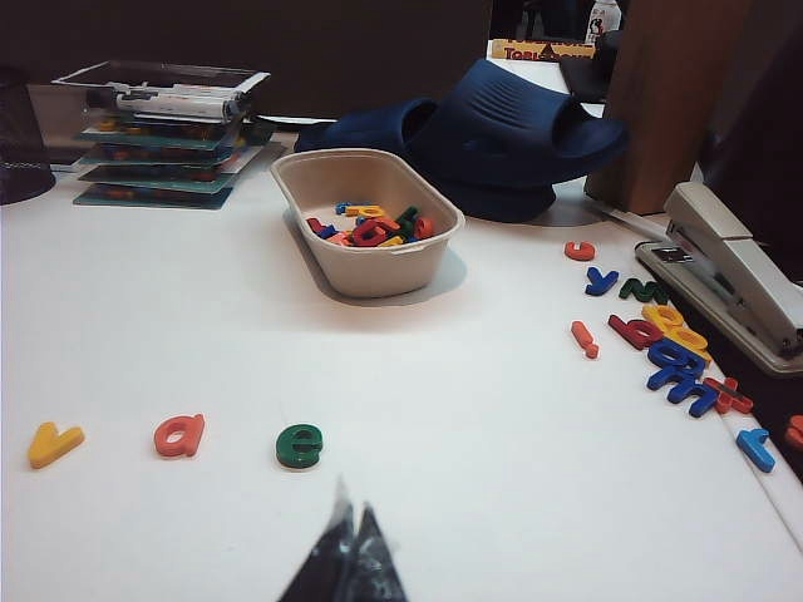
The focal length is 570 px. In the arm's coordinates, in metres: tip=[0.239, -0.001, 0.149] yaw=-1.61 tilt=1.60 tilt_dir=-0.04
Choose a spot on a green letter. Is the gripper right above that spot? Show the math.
Green letter: pixel (300, 445)
Spot straight below the gripper: below the image
Gap right in the image ~ -0.044 m
Gap up in the image ~ 0.140 m
Image right, in the arm's axes = (cos(yaw), sin(yaw)) = (cos(-1.61), sin(-1.61)) = (-0.039, -0.999)
Image up, in the arm's axes = (-sin(yaw), cos(yaw)) = (0.999, -0.039)
Move = gap right * image right + gap up * image up = -0.044 * (-0.039, -0.999) + 0.140 * (0.999, -0.039) = (0.142, 0.038) m
Target = tip + move = (0.239, -0.001) + (0.142, 0.038) = (0.381, 0.037) m
Distance to move = sqrt(0.142**2 + 0.038**2) = 0.147 m
Lined up (within 0.02 m)? 0.147 >= 0.02, so no
